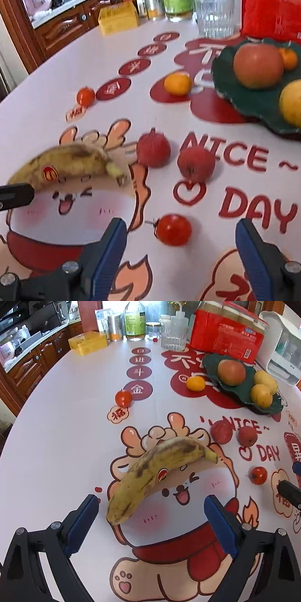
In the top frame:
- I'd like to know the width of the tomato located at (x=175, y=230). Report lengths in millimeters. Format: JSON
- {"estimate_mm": 30}
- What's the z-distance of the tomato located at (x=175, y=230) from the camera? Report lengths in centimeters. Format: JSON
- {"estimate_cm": 16.6}
